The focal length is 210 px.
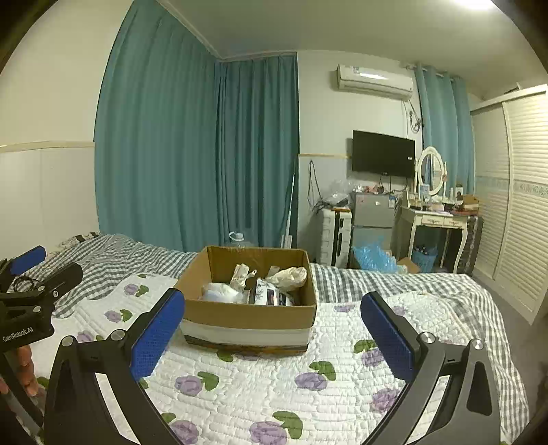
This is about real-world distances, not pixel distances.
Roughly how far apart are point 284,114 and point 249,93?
51.4cm

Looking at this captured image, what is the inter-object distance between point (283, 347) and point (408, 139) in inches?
92.70

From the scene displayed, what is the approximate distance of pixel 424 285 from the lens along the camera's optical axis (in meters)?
0.41

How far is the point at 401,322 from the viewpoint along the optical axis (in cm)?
7.1

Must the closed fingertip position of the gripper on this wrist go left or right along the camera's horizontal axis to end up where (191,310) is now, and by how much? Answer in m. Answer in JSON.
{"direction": "left", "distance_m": 0.120}

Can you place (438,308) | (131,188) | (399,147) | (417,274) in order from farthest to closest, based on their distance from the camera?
(399,147), (131,188), (417,274), (438,308)

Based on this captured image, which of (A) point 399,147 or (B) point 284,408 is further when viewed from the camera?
(A) point 399,147

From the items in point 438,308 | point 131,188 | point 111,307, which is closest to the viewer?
point 438,308

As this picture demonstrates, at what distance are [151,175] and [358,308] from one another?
1464 millimetres

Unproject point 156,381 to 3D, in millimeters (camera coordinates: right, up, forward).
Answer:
(-180, -232, 222)

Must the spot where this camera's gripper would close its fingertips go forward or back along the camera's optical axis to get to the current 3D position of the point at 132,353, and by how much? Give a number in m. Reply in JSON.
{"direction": "back", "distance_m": 0.076}

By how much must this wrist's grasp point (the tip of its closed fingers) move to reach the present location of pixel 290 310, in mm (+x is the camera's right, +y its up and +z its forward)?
(22, -73, 142)

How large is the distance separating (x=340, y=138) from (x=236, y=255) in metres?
2.00

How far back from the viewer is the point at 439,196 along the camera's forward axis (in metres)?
1.79

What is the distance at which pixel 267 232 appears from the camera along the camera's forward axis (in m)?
2.40

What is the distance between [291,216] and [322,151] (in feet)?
2.54

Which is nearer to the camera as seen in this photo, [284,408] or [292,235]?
[284,408]

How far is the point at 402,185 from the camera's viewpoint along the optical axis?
195.0 cm

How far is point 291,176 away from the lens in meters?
2.24

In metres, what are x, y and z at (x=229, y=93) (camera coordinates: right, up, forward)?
(-0.522, 1.606, 2.084)

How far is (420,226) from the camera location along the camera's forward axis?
72.63 inches

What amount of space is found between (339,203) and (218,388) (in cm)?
177.4

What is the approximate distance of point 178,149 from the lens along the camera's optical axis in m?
1.54

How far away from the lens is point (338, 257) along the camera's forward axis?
1.86 meters

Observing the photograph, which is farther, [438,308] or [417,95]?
[417,95]

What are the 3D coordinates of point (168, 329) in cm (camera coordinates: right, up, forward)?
(-5.0, -4.8, 8.4)

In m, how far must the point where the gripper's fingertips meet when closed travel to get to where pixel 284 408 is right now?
0.22
